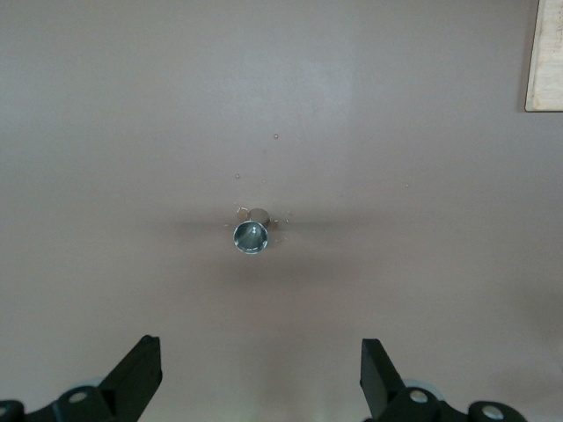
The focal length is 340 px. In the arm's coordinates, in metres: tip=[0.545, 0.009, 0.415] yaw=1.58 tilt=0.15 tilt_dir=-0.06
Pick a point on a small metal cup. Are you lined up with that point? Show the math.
Small metal cup: at (252, 236)
Spot straight below the gripper: (280, 192)
Error right in the image ≈ -0.041 m
Error up in the image ≈ -0.050 m
Image right, in the arm's axes = (cos(yaw), sin(yaw)) = (cos(1.58), sin(1.58)) = (-0.009, 1.000)
Image up, in the arm's axes = (-sin(yaw), cos(yaw)) = (-1.000, -0.009)
Move = error right * image right + error up * image up = -0.041 * (-0.009, 1.000) + (-0.050) * (-1.000, -0.009) = (0.050, -0.041) m
New position = tip + move = (0.545, 0.009) + (0.050, -0.041) = (0.595, -0.032) m
Distance to move = sqrt(0.050^2 + (-0.041)^2) = 0.065 m
Lined up (within 0.02 m)? 0.065 >= 0.02, so no
